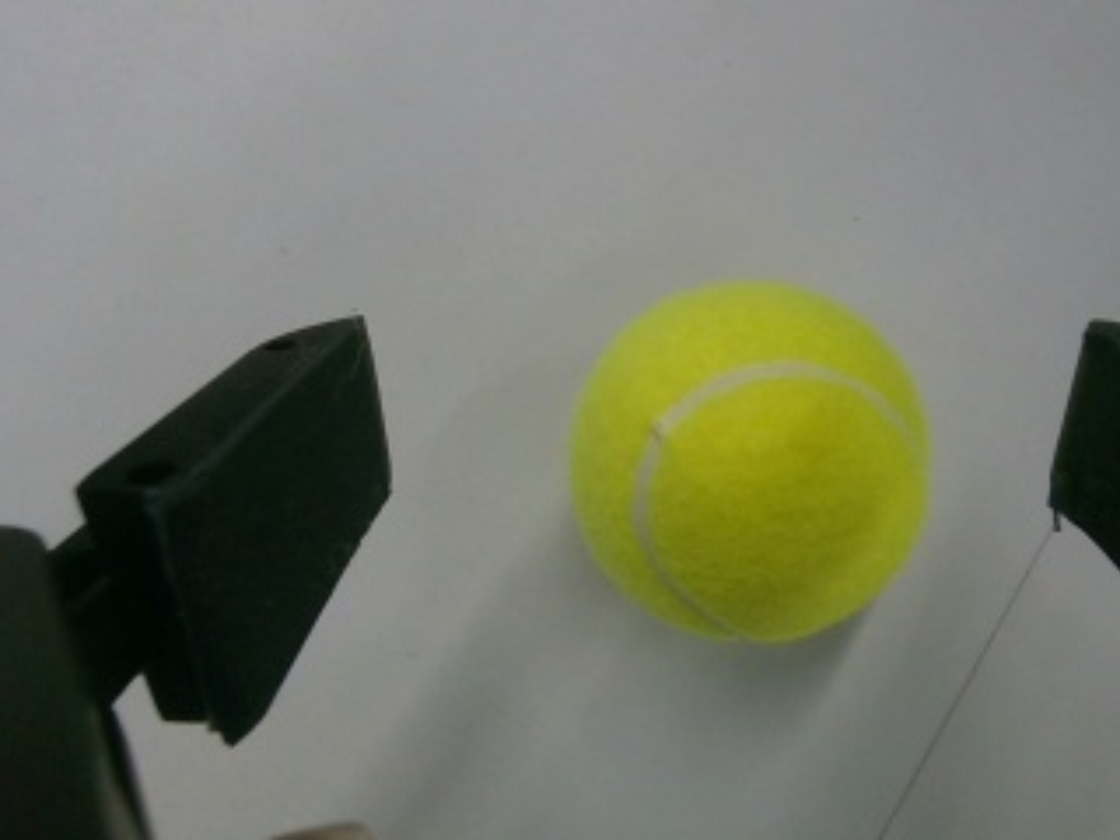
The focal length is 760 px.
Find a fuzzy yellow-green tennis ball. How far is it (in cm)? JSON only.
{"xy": [750, 460], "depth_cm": 11.2}
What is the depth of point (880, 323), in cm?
19.3
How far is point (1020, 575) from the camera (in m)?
0.176
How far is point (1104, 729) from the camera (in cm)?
16.7
